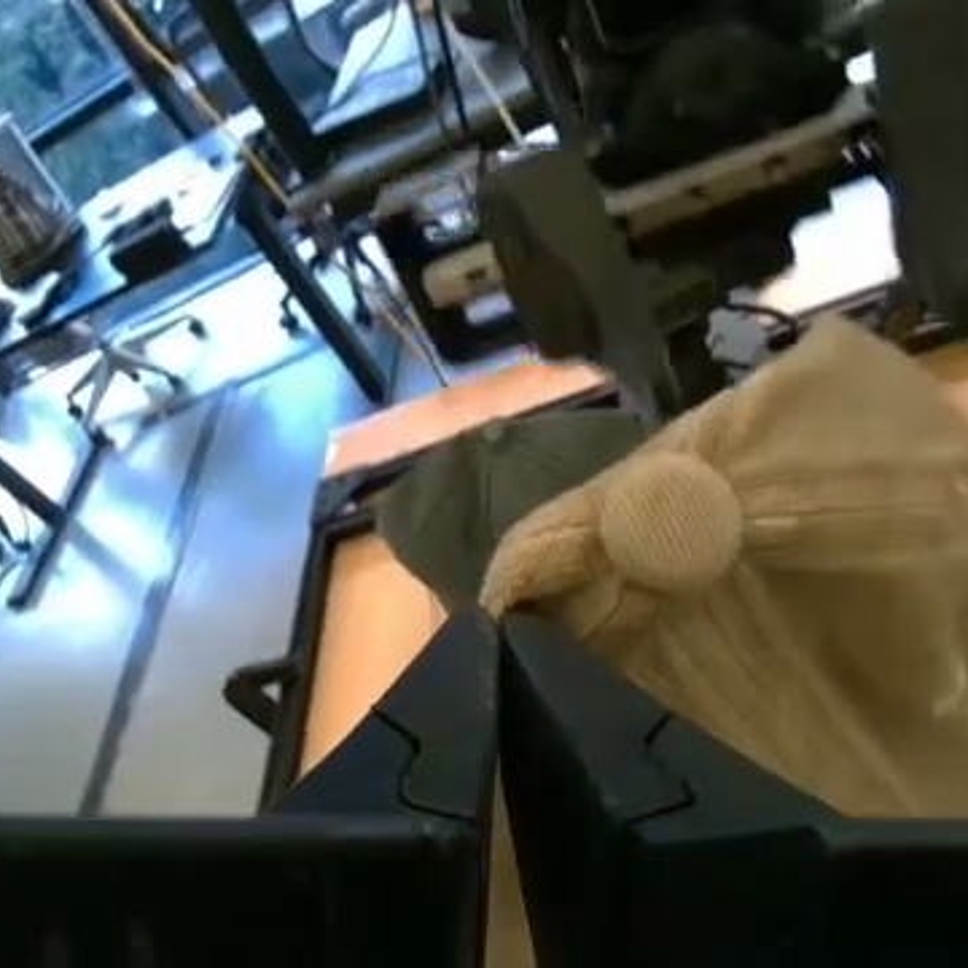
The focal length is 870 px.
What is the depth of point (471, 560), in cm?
53.7
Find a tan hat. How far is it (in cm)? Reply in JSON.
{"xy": [773, 563], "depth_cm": 11.5}
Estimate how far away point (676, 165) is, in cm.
22.6
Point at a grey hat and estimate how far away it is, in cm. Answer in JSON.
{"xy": [514, 461], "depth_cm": 50.0}
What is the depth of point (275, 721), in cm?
72.4
